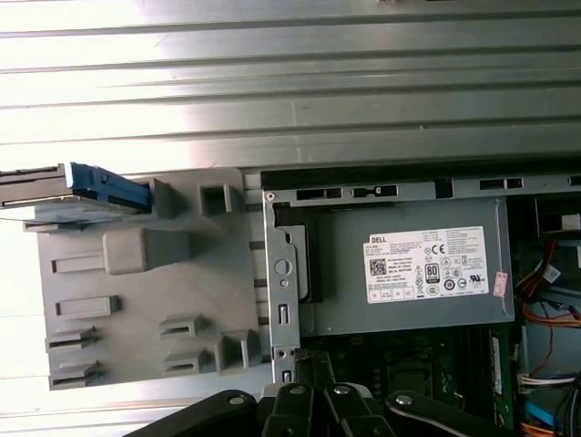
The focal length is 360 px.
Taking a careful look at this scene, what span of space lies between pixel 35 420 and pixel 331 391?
40.8 cm

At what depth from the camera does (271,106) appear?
38.7 centimetres

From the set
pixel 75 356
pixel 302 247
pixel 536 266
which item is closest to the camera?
pixel 302 247

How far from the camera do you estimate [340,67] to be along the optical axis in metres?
0.39

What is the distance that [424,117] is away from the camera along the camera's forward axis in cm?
39.0

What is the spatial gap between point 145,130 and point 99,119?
5.0 cm

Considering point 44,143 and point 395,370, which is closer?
point 395,370

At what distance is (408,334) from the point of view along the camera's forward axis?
14.09 inches

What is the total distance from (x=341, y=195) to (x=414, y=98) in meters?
0.23

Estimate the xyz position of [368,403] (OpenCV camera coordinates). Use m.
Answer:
(0.023, 0.054, 0.103)

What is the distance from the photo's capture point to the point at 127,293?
368 millimetres

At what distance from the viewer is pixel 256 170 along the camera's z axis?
0.39 metres

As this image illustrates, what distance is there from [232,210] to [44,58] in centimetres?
27.0

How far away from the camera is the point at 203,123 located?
0.39 metres

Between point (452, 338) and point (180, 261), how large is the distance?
28.8 cm

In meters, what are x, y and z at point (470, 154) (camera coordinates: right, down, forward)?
(0.195, -0.069, 0.388)

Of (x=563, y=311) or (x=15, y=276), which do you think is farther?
(x=15, y=276)

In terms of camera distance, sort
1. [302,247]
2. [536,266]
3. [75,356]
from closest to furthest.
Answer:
[302,247] → [536,266] → [75,356]

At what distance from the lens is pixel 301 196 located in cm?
21.5

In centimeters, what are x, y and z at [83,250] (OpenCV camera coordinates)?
(-21.3, 3.3, 36.8)

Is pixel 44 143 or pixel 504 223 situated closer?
pixel 504 223

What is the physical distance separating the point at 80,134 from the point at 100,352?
0.753ft

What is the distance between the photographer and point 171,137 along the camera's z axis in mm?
384
